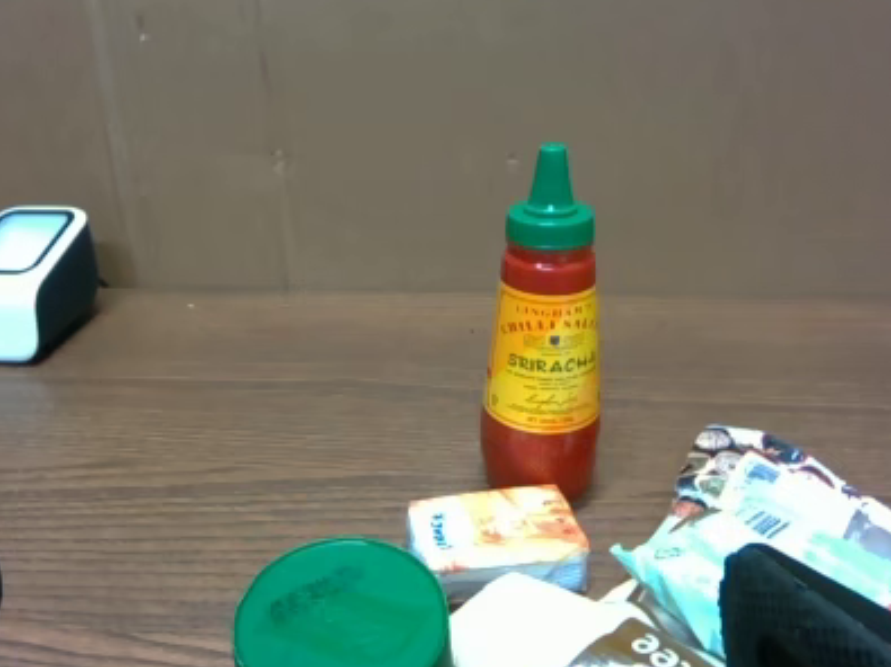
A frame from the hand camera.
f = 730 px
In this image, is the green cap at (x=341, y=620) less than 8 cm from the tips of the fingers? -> no
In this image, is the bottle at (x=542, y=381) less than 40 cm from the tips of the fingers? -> yes
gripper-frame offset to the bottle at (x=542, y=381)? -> right by 8.1 cm, down by 10.8 cm, forward by 23.7 cm
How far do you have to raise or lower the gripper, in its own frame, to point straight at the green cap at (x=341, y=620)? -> down by 10.3 cm
